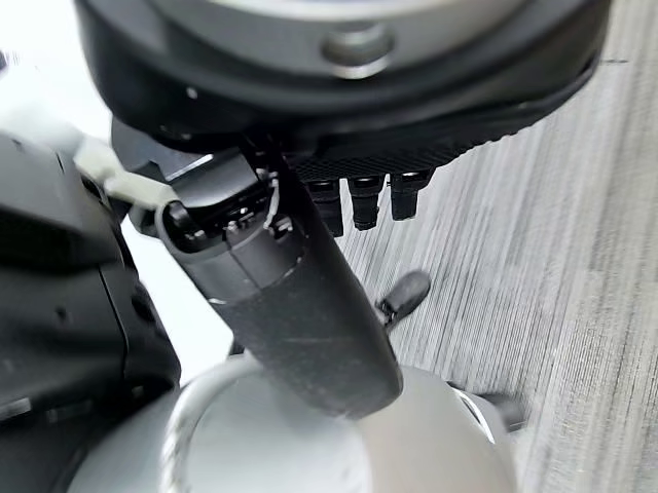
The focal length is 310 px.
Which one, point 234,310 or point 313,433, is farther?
point 313,433

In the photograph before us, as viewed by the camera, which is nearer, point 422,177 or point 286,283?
point 286,283

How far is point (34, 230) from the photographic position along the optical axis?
82mm

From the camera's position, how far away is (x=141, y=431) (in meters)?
0.082

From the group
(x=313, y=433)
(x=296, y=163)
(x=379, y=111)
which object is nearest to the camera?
(x=379, y=111)

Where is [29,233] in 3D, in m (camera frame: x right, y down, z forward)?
(-0.078, -0.006, 0.081)

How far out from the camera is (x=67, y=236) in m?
0.090

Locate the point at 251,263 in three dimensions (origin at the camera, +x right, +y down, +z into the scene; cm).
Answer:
(-1.5, 0.1, 6.2)

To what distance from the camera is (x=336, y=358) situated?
0.269 feet

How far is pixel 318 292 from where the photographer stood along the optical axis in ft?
0.230

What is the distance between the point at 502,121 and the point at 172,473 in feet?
0.360

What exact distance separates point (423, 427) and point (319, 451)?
0.059m

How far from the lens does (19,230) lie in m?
0.079

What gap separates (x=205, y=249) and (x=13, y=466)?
5.7 centimetres

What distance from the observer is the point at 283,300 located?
0.068m

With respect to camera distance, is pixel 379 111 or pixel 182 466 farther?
pixel 182 466

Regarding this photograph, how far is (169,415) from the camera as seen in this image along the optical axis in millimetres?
85

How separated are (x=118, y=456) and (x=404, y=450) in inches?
3.65

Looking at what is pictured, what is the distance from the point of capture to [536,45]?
0.161 feet

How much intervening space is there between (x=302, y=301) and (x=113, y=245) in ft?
0.250

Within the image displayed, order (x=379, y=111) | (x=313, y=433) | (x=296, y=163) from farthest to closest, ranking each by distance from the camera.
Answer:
(x=313, y=433)
(x=296, y=163)
(x=379, y=111)

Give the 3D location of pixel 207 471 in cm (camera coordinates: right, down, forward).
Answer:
(-3.2, 5.7, 8.2)

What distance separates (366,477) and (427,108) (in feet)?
0.342
